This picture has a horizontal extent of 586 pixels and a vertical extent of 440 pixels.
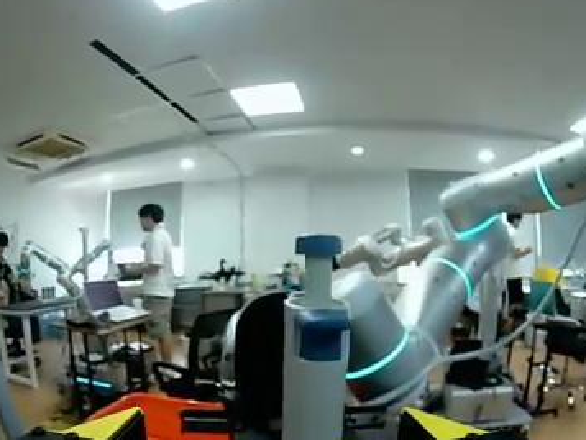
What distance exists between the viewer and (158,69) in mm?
2470

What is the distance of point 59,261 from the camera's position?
244.3cm

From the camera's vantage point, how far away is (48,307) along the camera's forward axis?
255.2 centimetres

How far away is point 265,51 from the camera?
7.928 feet

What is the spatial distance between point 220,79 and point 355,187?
119.18 inches

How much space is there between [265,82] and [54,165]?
347.5cm

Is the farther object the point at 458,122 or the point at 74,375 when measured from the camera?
the point at 458,122

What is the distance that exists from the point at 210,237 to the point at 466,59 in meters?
4.42

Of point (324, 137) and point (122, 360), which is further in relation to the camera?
point (324, 137)

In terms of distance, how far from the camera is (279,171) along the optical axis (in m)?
5.46

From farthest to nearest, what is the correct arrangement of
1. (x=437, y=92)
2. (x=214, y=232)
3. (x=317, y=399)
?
1. (x=214, y=232)
2. (x=437, y=92)
3. (x=317, y=399)

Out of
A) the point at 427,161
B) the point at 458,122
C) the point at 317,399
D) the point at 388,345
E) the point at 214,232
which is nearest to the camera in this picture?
the point at 317,399

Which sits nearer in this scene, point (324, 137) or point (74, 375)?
point (74, 375)

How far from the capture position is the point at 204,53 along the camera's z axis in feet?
7.72

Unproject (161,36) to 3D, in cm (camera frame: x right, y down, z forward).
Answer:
(-85.3, -130.6, 204.9)

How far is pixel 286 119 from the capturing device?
3.77 m

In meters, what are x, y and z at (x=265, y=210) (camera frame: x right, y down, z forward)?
(-0.428, -0.142, 5.417)

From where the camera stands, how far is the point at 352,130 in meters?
3.83

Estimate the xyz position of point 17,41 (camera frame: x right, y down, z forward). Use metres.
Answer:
(-1.760, -1.329, 1.562)

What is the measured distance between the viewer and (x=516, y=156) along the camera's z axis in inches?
162.11

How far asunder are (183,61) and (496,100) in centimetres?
284.9

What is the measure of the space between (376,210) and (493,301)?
10.424ft

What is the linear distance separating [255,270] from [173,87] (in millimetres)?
3188
